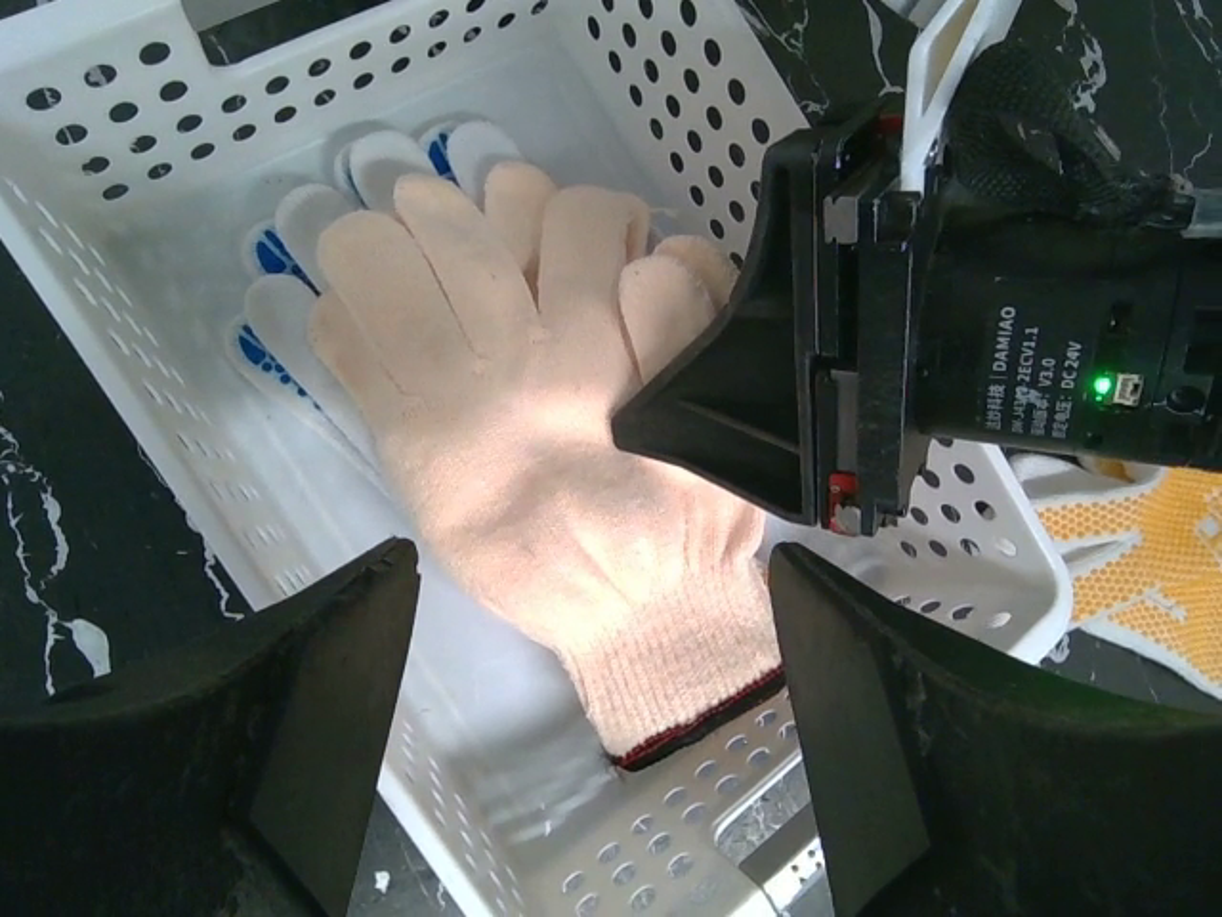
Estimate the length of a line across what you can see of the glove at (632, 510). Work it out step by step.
Actual span ≈ 21.2 cm
Edges: (451, 185), (742, 707)
Apparent span = √((742 − 451)² + (707 − 185)²) = 598 px
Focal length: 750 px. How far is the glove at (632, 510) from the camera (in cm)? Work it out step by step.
Distance from the camera = focal length × actual span ÷ apparent span = 750 × 21.2 ÷ 598 = 26.6 cm
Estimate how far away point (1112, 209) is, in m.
0.146
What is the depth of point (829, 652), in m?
0.111
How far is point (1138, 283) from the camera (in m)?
0.144
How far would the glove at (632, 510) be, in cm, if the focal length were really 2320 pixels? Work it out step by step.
Distance from the camera = focal length × actual span ÷ apparent span = 2320 × 21.2 ÷ 598 = 82.2 cm
